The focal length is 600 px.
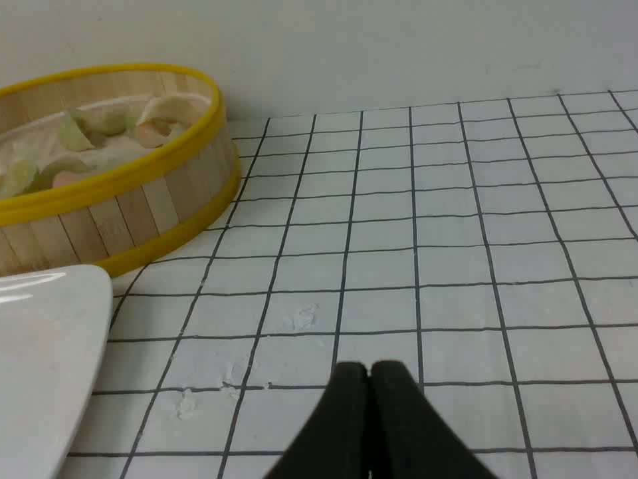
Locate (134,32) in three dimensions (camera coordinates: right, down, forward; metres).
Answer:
(-0.175, -0.196, 0.589)

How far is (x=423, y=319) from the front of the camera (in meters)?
0.346

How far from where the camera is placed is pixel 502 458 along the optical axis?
26.5 cm

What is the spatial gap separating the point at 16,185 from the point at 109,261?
4.22 inches

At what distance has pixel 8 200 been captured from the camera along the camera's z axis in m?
0.382

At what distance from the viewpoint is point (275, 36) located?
22.69 inches

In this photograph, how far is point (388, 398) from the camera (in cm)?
9.7

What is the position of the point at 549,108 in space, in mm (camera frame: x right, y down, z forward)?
(218, -124, 564)

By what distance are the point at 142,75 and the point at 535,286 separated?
415 millimetres

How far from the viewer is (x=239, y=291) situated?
0.391 meters

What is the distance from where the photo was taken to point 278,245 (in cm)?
43.1

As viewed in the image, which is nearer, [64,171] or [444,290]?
[444,290]

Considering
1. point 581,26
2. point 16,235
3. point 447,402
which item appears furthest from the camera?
point 581,26

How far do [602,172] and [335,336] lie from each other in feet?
0.859

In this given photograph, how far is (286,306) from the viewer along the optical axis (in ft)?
1.224

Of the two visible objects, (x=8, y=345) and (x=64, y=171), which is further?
(x=64, y=171)

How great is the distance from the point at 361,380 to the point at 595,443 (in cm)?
21.0

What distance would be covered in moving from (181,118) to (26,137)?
0.163 metres

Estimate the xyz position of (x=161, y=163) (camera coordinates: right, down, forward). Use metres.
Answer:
(-0.106, -0.051, 0.414)

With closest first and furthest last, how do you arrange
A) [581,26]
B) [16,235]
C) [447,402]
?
[447,402]
[16,235]
[581,26]

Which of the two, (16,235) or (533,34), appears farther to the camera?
(533,34)

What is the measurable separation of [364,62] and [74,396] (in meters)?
0.408

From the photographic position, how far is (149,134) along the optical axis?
510mm
